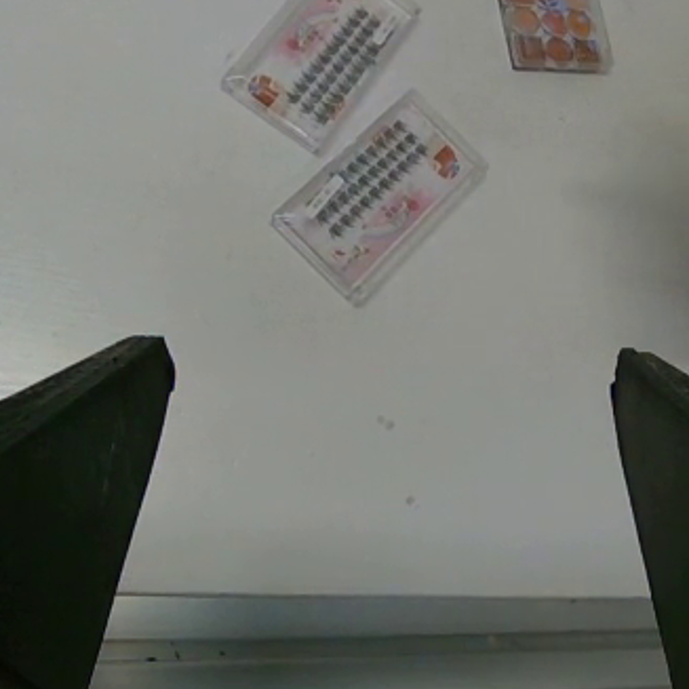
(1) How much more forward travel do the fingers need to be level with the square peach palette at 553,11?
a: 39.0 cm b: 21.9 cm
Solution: a
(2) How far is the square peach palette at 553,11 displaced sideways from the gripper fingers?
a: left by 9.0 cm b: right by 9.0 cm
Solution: b
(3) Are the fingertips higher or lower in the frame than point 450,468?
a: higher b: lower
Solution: a
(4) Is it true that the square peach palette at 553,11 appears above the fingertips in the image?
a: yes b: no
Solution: a
